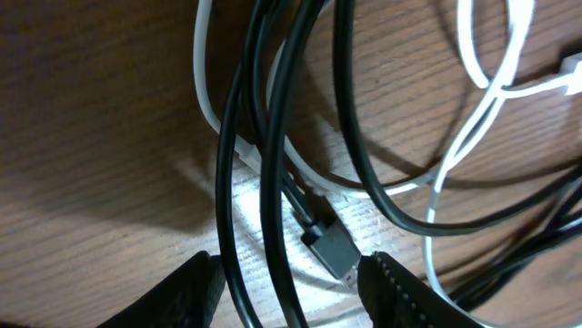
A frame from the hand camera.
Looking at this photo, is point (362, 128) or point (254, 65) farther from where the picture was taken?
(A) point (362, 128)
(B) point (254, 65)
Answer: (A) point (362, 128)
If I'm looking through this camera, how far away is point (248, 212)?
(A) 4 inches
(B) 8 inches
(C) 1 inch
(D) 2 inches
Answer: (A) 4 inches
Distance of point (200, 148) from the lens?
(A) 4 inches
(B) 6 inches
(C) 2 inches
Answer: (A) 4 inches
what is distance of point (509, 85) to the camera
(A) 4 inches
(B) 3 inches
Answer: (A) 4 inches
